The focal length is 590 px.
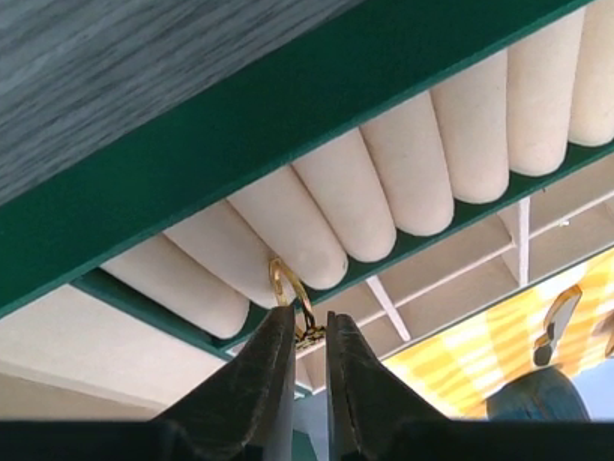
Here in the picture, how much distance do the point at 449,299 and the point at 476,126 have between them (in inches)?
4.68

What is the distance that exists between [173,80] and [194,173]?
0.73 inches

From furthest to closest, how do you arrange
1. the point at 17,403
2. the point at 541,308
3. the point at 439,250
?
the point at 541,308 > the point at 439,250 > the point at 17,403

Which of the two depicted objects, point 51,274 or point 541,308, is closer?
point 51,274

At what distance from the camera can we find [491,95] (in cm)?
12.3

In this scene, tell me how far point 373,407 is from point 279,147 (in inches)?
1.97

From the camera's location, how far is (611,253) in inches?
11.40

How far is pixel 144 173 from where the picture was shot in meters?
0.116

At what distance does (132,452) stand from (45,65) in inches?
3.40

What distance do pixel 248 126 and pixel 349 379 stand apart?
50 millimetres

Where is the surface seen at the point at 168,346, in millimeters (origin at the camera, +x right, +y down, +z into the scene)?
(-47, 40, 201)

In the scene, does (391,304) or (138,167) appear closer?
(138,167)

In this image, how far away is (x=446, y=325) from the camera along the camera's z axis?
9.24 inches

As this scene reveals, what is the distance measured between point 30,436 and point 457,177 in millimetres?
131

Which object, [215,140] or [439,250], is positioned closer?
[215,140]

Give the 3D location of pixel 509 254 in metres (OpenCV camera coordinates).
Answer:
(0.076, 0.009, 0.217)

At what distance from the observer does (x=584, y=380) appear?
26.61 inches

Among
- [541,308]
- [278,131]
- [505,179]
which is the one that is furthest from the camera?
[541,308]

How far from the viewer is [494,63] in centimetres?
11.4

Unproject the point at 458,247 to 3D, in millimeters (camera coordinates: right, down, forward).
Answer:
(53, 6, 203)

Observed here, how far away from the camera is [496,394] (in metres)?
0.532

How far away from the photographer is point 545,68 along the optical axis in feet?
0.397

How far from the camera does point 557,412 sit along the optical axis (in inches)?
20.38
